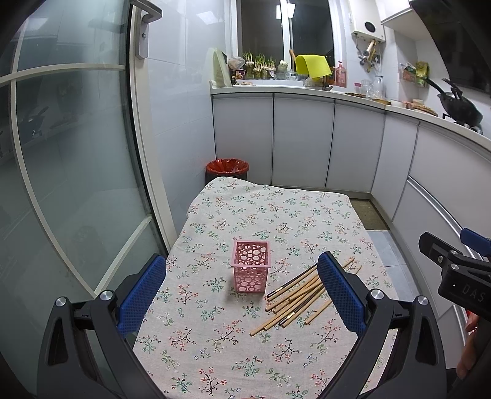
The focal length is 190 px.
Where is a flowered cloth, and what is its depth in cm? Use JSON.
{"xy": [195, 345], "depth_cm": 27.5}
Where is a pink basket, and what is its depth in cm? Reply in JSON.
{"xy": [248, 276], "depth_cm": 35.8}
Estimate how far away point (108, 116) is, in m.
0.26
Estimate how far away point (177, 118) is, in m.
0.73
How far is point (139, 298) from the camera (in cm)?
7.3
